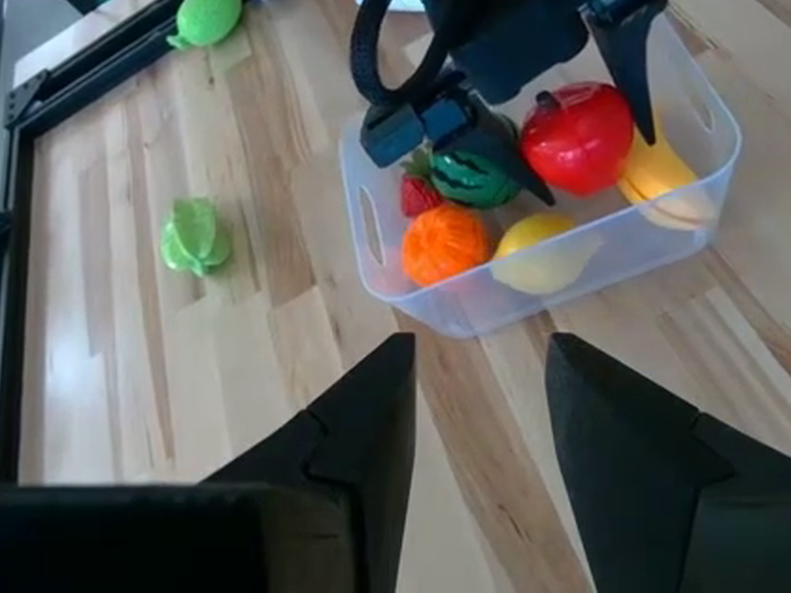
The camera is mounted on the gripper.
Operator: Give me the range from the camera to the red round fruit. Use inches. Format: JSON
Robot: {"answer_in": 12.1}
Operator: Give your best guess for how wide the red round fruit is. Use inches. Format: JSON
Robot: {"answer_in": 2.2}
